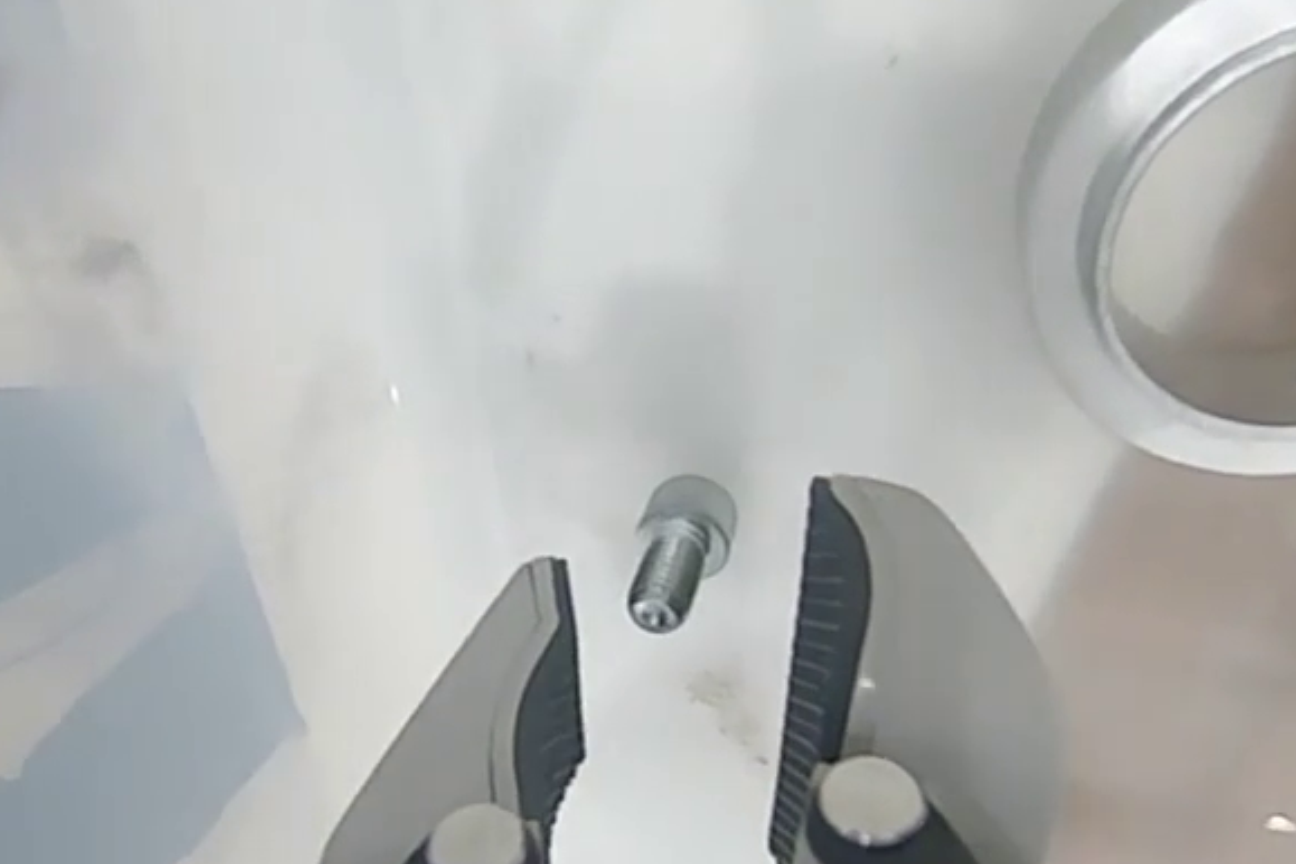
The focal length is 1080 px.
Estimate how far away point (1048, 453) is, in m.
0.130
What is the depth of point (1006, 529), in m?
0.138
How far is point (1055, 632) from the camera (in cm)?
14.9
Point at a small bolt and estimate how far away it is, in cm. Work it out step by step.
Location: (668, 551)
Edge pixels: (660, 634), (700, 475)
Size in pixels = sqrt((700 - 660)^2 + (634 - 475)^2) = 164 px
Physical size ≈ 2.2 cm
Distance = focal length * physical size / size in pixels = 1080 * 2.2 / 164 = 14.5 cm
